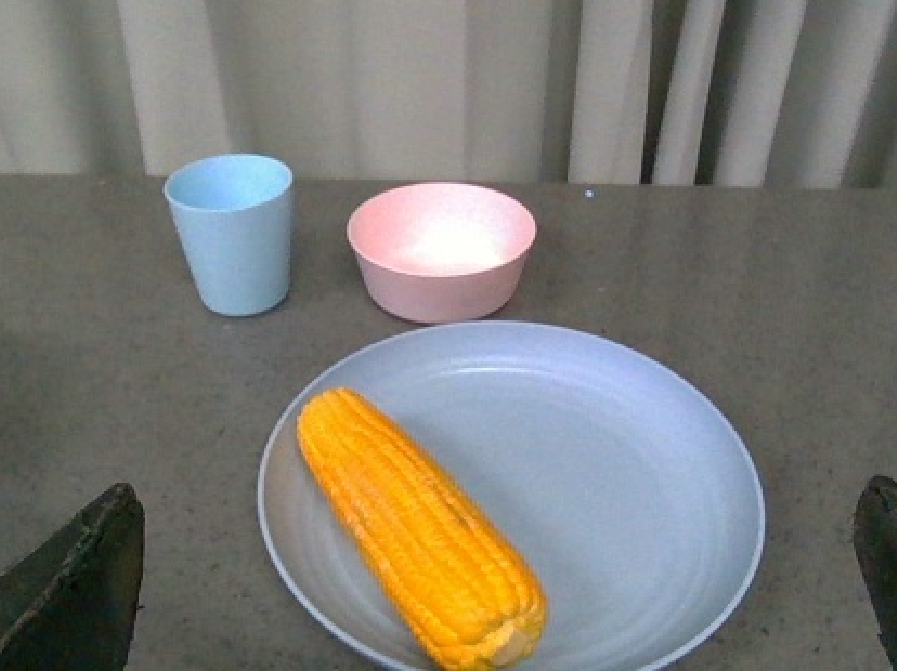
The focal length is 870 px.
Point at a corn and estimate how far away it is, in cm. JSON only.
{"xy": [471, 598], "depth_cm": 31.3}
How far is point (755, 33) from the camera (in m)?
0.625
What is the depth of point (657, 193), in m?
0.691
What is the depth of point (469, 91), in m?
0.655
